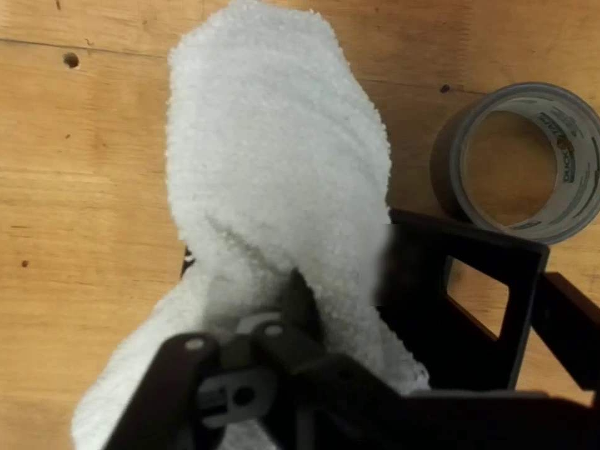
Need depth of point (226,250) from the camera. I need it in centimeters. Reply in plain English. Point (226,250) is at a depth of 14.6 centimeters.
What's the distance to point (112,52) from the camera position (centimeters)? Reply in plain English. Point (112,52) has a depth from the camera of 29.8 centimeters.
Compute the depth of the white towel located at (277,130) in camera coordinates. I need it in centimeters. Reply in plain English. The distance from the camera to the white towel located at (277,130) is 15.0 centimeters.
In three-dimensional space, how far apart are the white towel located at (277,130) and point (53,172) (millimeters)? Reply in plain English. Measured point to point, the white towel located at (277,130) and point (53,172) are 217 millimeters apart.
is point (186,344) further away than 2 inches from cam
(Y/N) Y
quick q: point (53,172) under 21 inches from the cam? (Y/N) Y
